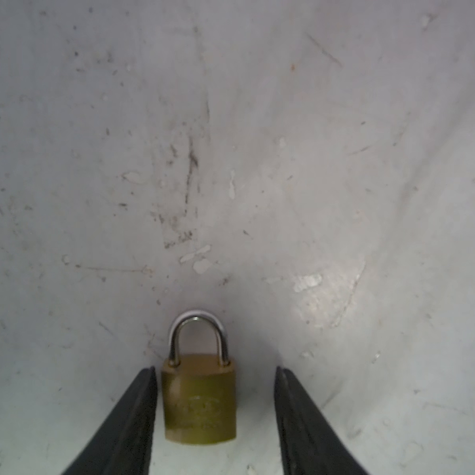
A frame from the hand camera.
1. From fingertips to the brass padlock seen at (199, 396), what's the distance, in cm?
Close to 0.8 centimetres.
